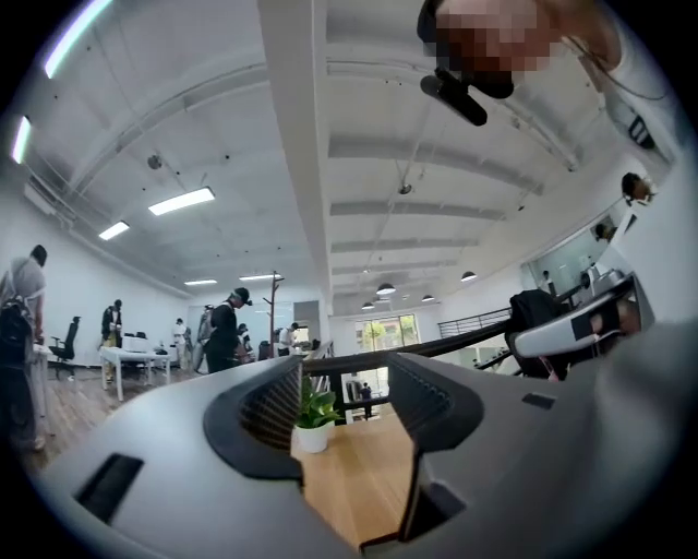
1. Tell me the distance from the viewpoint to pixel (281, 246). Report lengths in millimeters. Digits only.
4693
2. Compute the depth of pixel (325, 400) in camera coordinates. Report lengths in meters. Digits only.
0.482
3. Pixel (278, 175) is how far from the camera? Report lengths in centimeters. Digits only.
251.9
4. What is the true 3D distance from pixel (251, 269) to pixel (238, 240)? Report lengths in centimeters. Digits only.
188.7
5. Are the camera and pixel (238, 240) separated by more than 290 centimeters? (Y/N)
Y.
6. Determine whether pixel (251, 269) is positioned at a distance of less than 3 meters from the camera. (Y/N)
N.
